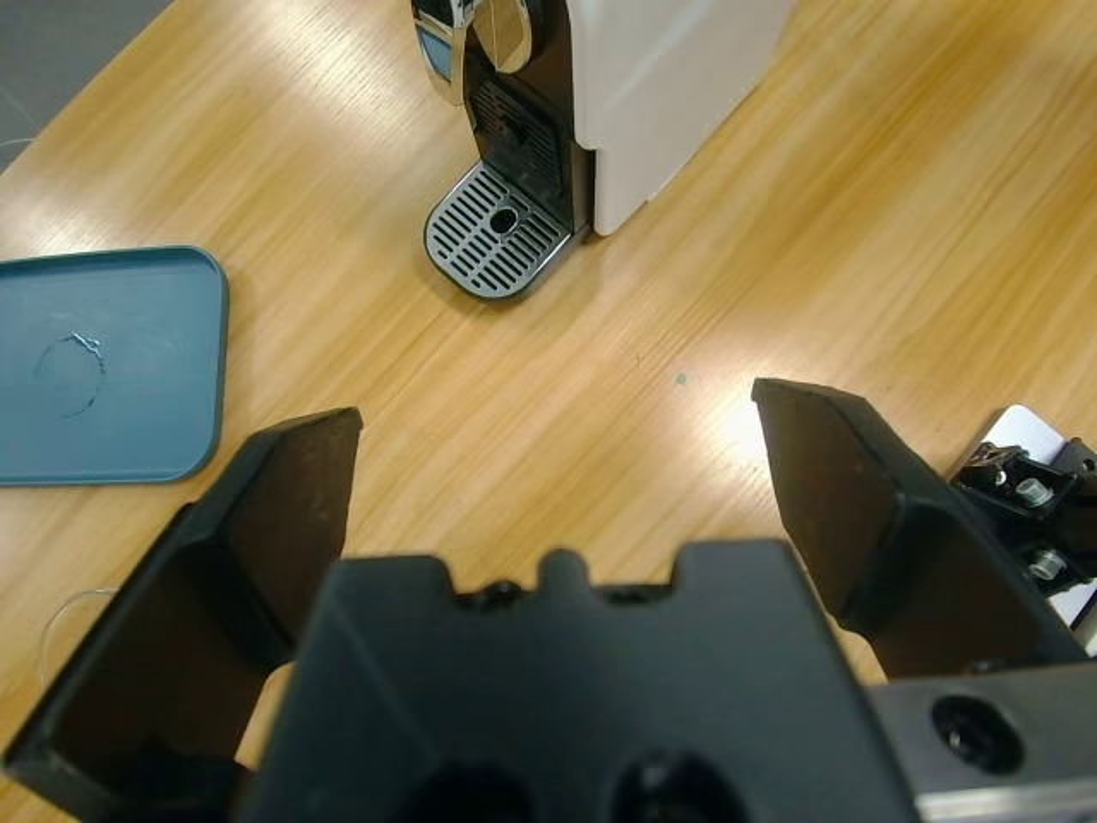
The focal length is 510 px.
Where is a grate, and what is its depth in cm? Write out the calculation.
Pixel: (492, 239)
Opposite edges: (444, 200), (535, 276)
Apparent size = √((535 - 444)² + (276 - 200)²) = 119 px
Actual size ≈ 8.2 cm
Depth = focal length · actual size / apparent size = 510 · 8.2 / 119 = 35.1 cm
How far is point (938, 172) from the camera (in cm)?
35.4
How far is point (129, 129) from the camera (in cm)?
39.2
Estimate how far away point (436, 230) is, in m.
0.34
